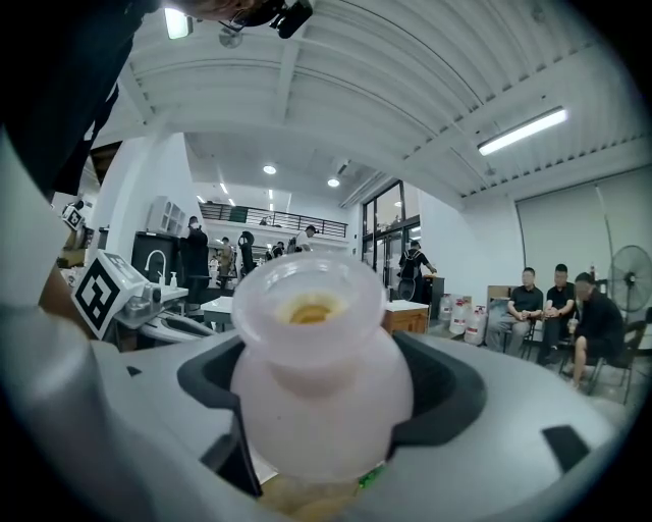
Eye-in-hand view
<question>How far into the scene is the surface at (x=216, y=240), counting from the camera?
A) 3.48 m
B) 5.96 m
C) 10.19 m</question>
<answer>B)</answer>
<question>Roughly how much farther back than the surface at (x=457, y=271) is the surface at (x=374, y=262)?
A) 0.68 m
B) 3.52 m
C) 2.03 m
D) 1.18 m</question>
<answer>B)</answer>
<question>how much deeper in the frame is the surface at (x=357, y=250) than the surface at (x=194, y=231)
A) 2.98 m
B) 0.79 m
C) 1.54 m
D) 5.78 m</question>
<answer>D)</answer>
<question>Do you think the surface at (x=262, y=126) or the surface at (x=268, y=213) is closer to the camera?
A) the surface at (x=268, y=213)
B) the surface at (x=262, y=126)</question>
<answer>B)</answer>
